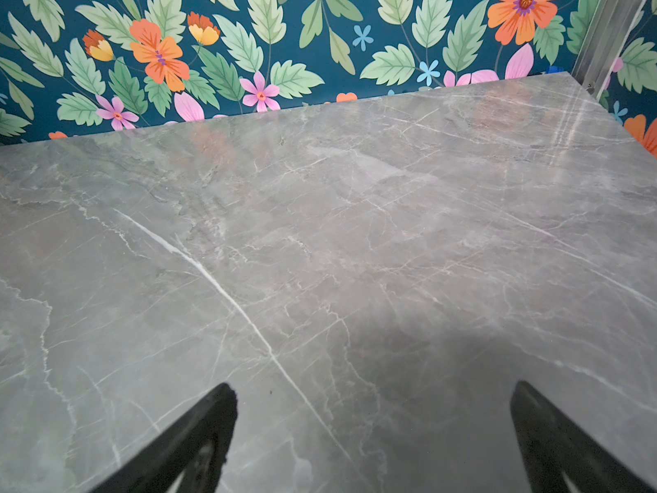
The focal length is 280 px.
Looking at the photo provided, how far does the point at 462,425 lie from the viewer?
14.0cm

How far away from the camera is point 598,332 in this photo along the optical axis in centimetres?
14.3

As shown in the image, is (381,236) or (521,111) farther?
(521,111)

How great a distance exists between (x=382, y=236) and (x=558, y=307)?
0.131 meters

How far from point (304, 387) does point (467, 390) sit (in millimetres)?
96

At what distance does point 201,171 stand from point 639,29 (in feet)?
1.778

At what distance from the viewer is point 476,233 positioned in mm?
205

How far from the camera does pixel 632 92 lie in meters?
0.280

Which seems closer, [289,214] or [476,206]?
[476,206]

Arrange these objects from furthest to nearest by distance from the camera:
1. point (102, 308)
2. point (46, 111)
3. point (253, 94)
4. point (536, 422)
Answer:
1. point (46, 111)
2. point (253, 94)
3. point (102, 308)
4. point (536, 422)

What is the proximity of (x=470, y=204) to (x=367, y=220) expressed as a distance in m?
0.090

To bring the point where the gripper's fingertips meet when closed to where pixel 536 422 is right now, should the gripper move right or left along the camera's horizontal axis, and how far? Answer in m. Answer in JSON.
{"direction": "right", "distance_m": 0.045}

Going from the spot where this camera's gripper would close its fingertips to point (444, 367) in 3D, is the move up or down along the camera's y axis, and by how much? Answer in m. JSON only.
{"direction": "down", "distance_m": 0.020}

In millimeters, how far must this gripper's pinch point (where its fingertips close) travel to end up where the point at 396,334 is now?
89

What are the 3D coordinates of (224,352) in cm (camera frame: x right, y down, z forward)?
(-6.8, 6.7, 20.3)

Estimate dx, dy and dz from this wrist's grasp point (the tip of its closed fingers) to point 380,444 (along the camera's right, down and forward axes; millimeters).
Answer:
(14, 51, 52)

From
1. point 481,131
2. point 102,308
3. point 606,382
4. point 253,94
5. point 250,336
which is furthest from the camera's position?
point 253,94

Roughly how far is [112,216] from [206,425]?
326mm

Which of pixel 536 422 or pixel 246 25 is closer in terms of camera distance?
pixel 536 422

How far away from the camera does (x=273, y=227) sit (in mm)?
266

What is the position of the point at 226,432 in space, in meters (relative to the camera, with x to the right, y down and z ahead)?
(-0.032, 0.056, 0.097)

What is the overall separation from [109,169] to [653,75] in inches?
26.44

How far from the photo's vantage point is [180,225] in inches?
11.79

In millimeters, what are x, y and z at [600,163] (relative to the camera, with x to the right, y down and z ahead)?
(247, -71, 214)

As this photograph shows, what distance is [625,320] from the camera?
143mm

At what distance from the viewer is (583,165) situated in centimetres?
21.8

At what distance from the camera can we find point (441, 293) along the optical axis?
18.5 centimetres
